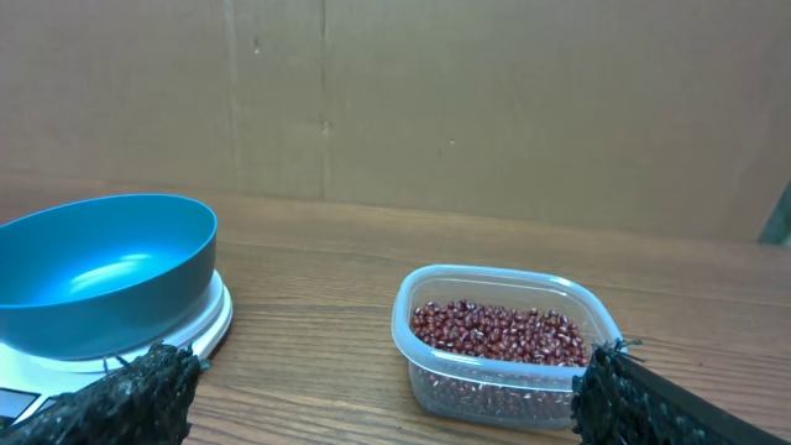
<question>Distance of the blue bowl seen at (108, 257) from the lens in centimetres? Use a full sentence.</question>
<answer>The depth of the blue bowl seen at (108, 257) is 37.1 centimetres.</answer>
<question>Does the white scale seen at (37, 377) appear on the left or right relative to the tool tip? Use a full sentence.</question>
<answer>To grasp the white scale seen at (37, 377), the jaws have to slide left.</answer>
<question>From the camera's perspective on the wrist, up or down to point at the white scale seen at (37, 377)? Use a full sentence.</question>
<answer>The gripper, to aim squarely at the white scale seen at (37, 377), must move in the image down.</answer>
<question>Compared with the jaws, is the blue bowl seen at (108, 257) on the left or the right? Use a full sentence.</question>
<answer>Relative to my fingers, the blue bowl seen at (108, 257) is on my left.</answer>
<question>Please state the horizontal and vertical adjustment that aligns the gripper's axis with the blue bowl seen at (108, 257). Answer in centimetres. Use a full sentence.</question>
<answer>To line the gripper up with the blue bowl seen at (108, 257) in its own frame, it should move 26.7 centimetres to the left and 11.5 centimetres down.</answer>
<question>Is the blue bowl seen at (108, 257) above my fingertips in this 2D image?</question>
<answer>Yes.</answer>
